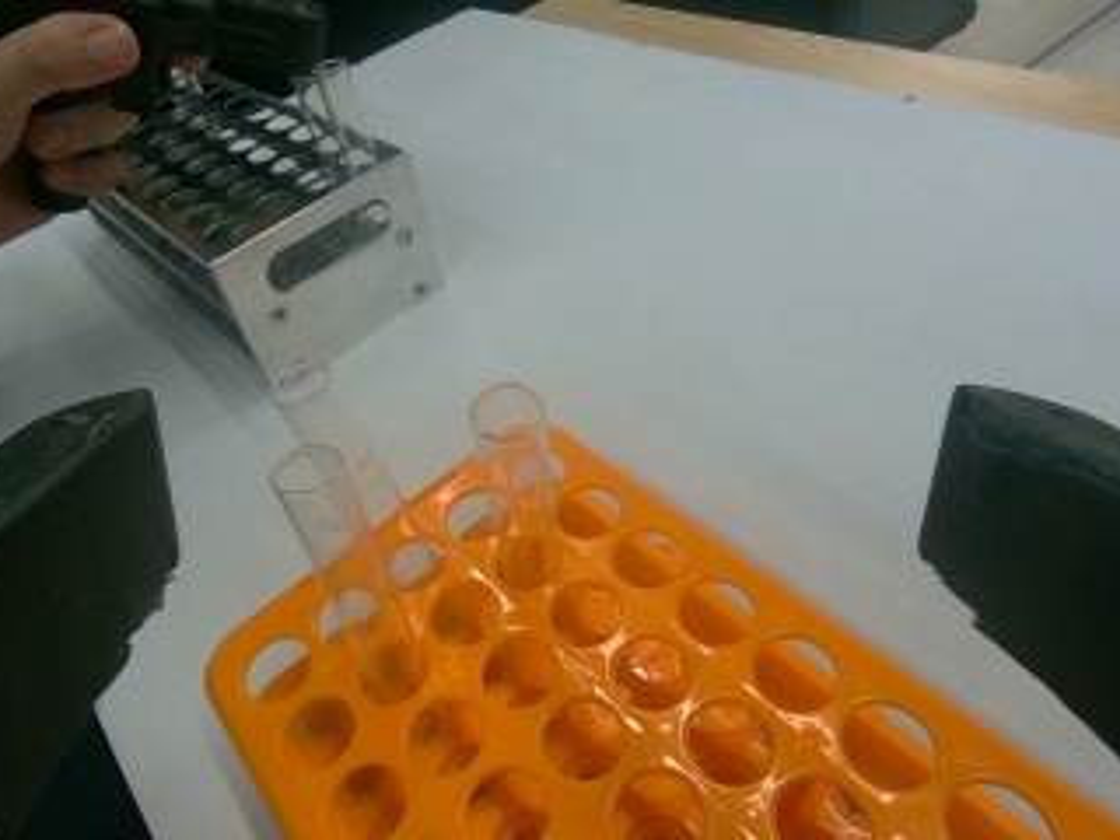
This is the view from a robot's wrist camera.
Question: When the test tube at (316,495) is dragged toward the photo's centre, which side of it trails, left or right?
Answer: Left.

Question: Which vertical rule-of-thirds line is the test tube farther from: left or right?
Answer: Right.

